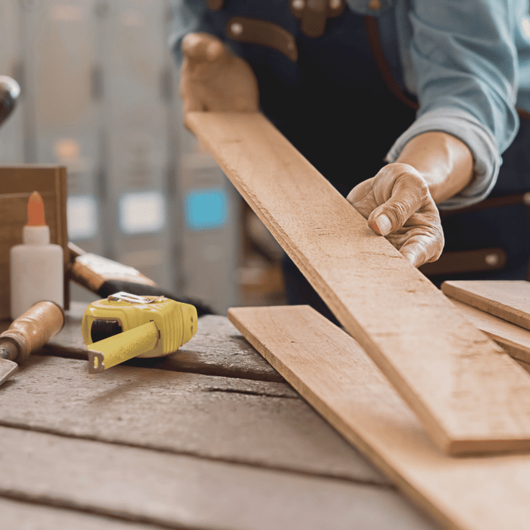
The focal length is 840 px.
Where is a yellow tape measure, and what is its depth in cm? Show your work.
Position in the image: (135, 328)
Edge pixels: (82, 337), (196, 317)
Size in the image = √((196 − 82)² + (337 − 317)²) = 116 px
Physical size ≈ 10.0 cm
Distance from the camera = focal length × physical size ÷ size in the image = 840 × 10.0 ÷ 116 = 72.4 cm
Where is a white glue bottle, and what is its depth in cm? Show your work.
Position in the image: (35, 264)
Edge pixels: (29, 308), (38, 193)
Size in the image = √((38 − 29)² + (308 − 193)²) = 115 px
Physical size ≈ 12.0 cm
Distance from the camera = focal length × physical size ÷ size in the image = 840 × 12.0 ÷ 115 = 87.7 cm
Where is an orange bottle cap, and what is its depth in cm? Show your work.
Position in the image: (35, 210)
Edge pixels: (35, 191), (35, 226)
Size in the image = 226 − 191 = 35 px
Physical size ≈ 3.5 cm
Distance from the camera = focal length × physical size ÷ size in the image = 840 × 3.5 ÷ 35 = 84.0 cm
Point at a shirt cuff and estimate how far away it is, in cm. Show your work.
Position in the image: (473, 143)
Edge pixels: (423, 114), (493, 185)
Size in the image = √((493 − 423)² + (185 − 114)²) = 100 px
Physical size ≈ 10.5 cm
Distance from the camera = focal length × physical size ÷ size in the image = 840 × 10.5 ÷ 100 = 88.2 cm
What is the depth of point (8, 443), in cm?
61.0
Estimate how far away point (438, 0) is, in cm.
91.8
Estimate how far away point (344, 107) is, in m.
1.152
